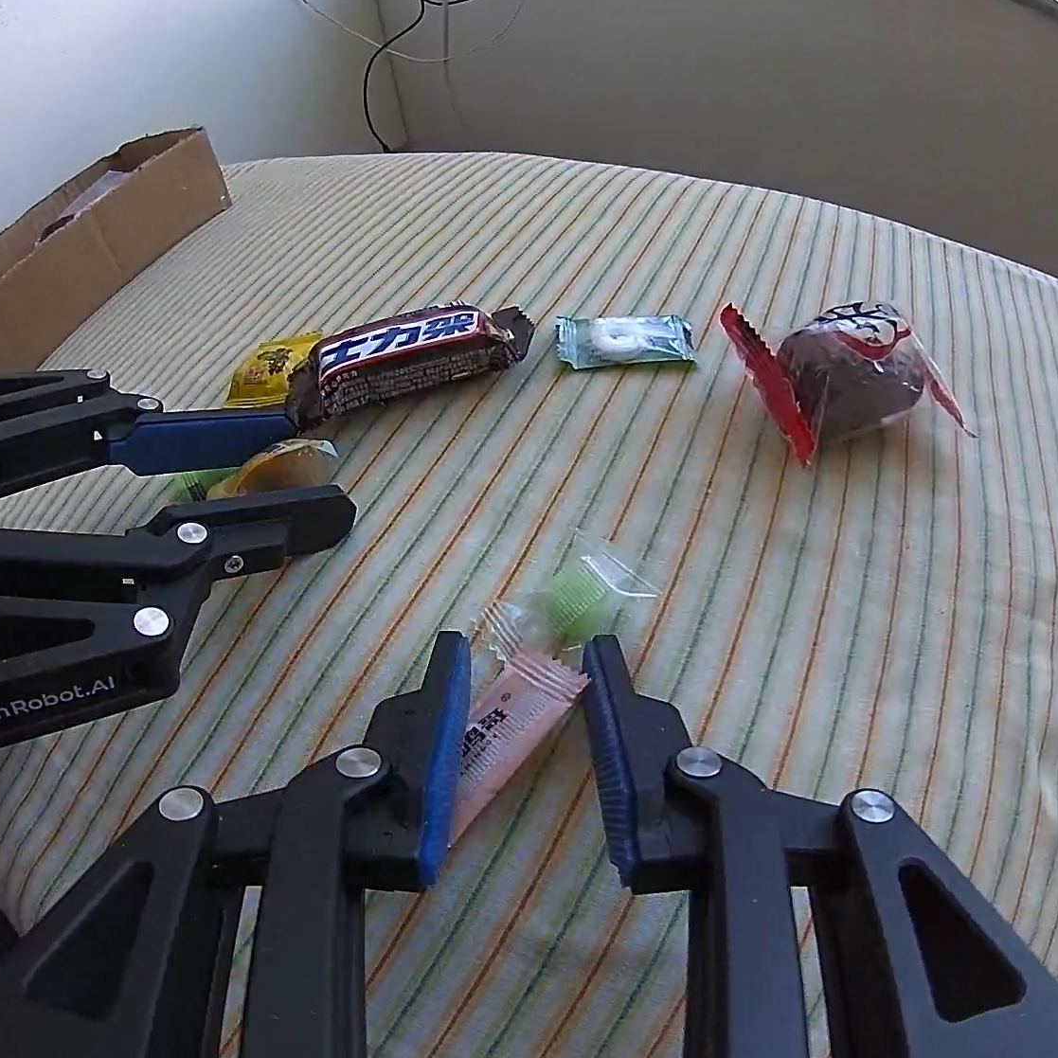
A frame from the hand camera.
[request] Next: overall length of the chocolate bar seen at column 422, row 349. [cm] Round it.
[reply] around 8 centimeters
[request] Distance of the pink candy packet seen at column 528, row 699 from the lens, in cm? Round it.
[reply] around 11 centimeters
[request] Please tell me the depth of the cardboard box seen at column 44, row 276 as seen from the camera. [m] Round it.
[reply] around 0.23 meters
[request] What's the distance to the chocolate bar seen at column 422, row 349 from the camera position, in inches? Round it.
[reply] around 7 inches
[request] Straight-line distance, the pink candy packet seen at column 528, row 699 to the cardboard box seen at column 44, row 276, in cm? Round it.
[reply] around 34 centimeters
